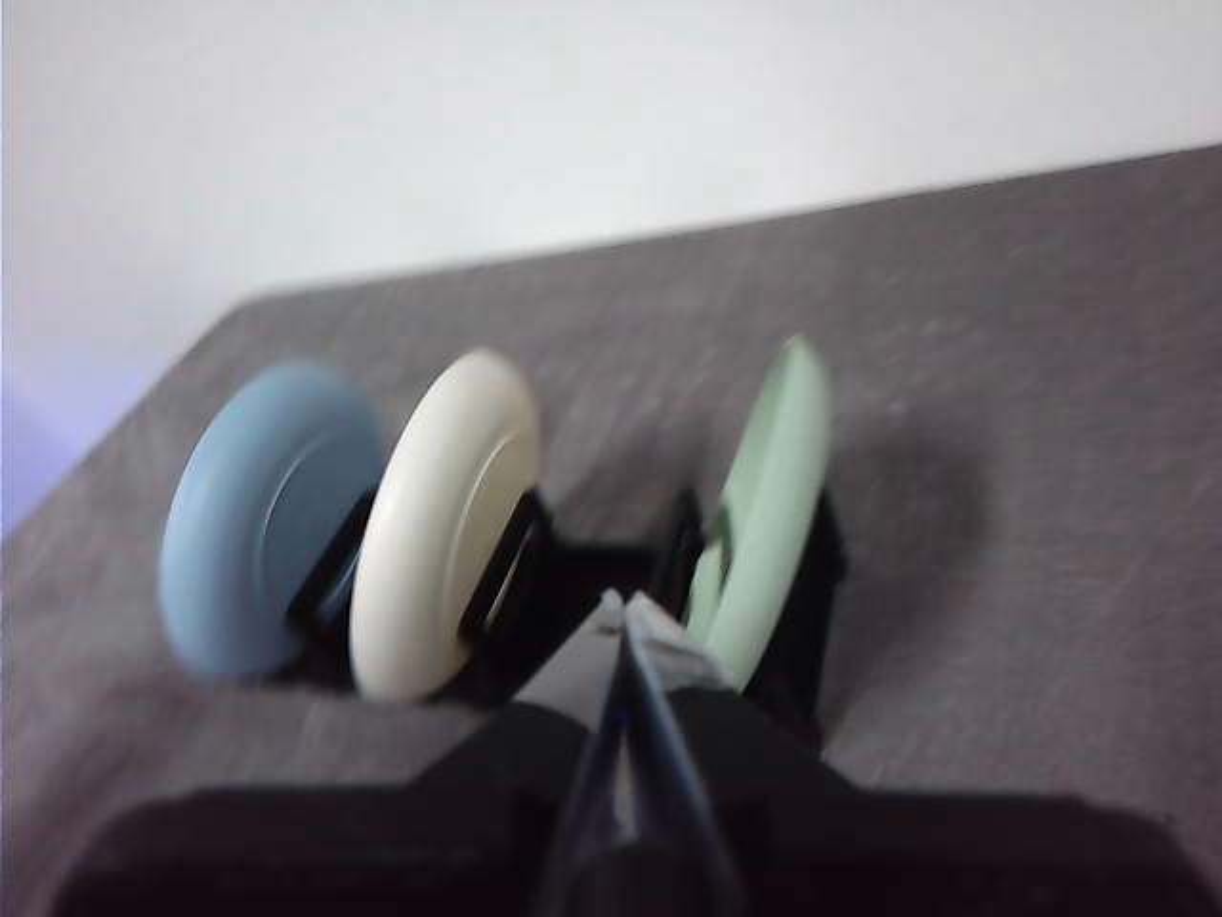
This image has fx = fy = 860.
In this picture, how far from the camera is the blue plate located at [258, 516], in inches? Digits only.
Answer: 17.7
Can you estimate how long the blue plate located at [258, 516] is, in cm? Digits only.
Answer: 18.4
